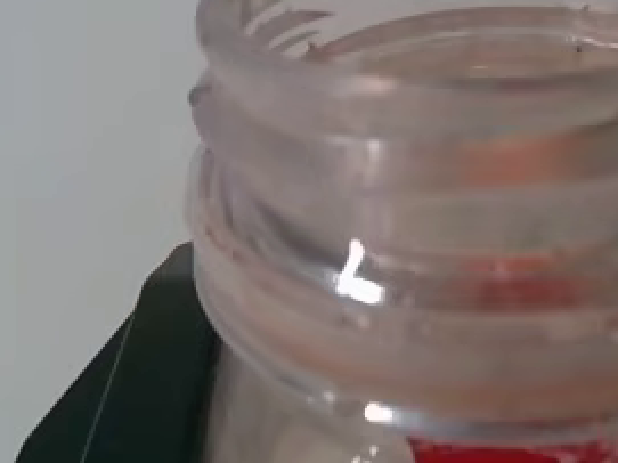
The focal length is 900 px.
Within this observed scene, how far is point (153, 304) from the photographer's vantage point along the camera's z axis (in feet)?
0.255

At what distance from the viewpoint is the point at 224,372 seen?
0.237ft

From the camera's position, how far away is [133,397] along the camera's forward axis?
0.071 metres

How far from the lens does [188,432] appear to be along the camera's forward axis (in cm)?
6.8

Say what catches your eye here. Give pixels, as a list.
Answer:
- bottle (530, 368)
